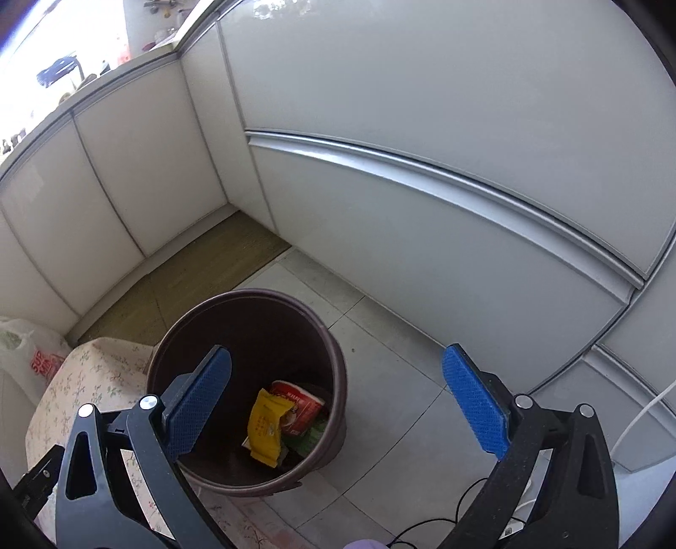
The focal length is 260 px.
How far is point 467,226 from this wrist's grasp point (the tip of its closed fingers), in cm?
21.6

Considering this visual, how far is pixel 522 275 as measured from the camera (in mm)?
237

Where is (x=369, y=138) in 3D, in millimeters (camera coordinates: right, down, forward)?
(39, -170, 291)

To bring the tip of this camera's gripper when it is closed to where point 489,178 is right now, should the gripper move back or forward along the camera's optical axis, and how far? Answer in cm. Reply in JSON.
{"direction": "forward", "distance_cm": 7.9}

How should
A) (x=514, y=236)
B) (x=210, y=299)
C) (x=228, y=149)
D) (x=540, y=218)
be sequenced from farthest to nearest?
1. (x=228, y=149)
2. (x=210, y=299)
3. (x=514, y=236)
4. (x=540, y=218)

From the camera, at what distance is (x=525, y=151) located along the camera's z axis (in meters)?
0.163

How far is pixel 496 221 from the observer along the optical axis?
0.229 m

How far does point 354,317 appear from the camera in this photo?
0.624 metres

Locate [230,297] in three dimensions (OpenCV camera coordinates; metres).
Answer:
(-0.147, 0.030, 0.334)

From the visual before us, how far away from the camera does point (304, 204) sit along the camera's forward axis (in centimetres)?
51.4

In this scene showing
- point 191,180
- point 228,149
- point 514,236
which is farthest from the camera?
point 191,180

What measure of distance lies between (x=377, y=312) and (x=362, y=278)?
14.1 centimetres

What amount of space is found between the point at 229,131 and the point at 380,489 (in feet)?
2.892

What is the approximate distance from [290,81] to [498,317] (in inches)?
17.88

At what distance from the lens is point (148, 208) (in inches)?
28.70

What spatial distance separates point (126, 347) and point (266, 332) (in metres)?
0.434

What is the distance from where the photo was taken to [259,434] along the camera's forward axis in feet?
1.178

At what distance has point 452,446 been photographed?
0.386 meters

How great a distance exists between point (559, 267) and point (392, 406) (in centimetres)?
40.0

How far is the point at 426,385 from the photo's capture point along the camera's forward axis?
483 mm

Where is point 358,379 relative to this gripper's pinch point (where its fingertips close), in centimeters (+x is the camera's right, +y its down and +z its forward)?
(4.1, 18.0, 38.9)

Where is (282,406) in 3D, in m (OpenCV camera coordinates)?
(-0.092, 0.215, 0.384)

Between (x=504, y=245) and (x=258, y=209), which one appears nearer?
(x=504, y=245)

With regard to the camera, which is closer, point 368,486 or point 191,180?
point 368,486

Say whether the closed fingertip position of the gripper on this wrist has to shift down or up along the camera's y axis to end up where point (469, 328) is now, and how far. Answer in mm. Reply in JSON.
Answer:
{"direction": "down", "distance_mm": 45}

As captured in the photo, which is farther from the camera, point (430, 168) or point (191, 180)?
point (191, 180)

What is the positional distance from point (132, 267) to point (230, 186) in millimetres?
499
